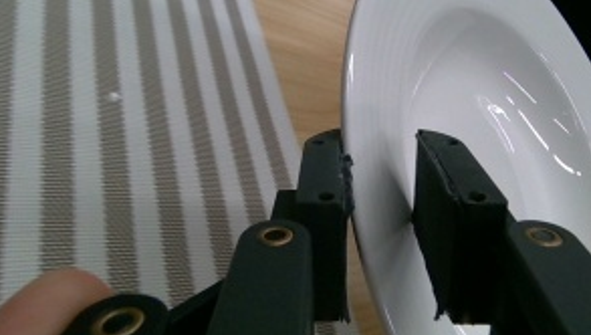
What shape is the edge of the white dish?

The dish has a smooth, curved, rounded edge.

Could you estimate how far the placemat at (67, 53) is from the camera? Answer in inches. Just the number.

9.0

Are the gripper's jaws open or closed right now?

The jaws are partly open, with the rim of a dish between them.

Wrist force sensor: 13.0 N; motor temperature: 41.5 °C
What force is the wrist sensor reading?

The wrist force sensor reads 13.0 N.

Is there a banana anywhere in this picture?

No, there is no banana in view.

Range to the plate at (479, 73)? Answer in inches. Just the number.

7.5

